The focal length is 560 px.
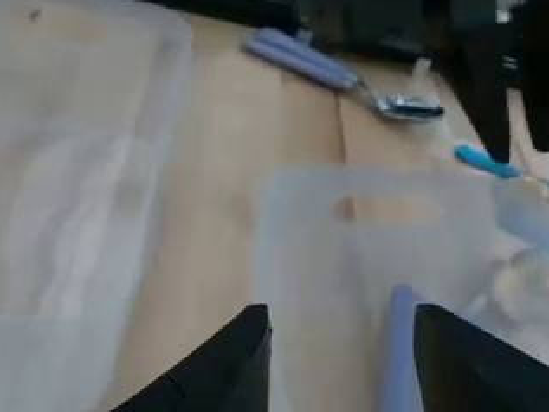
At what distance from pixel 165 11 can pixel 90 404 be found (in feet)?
1.158

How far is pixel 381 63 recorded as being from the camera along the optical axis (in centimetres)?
51.0

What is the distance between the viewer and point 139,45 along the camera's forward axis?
433mm

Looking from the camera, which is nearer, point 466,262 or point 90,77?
point 466,262

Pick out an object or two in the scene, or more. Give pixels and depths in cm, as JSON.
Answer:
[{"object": "lilac-handled spoon", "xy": [336, 73], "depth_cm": 45.7}]

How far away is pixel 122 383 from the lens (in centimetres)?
23.9

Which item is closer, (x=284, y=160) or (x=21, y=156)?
(x=21, y=156)

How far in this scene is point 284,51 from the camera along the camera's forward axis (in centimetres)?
46.6

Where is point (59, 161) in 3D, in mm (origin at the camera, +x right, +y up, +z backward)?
(-121, 25, -325)

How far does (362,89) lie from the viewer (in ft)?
1.503

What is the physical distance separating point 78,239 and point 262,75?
21.8 cm

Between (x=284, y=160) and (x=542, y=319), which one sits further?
(x=284, y=160)

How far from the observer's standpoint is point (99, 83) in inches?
15.23

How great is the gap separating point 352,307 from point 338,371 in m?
0.041

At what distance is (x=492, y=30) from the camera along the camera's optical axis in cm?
24.6

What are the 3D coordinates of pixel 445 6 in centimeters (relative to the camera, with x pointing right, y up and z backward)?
(7.4, 8.6, -24.2)

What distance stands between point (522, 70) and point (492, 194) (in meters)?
0.148

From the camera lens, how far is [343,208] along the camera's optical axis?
0.356 metres
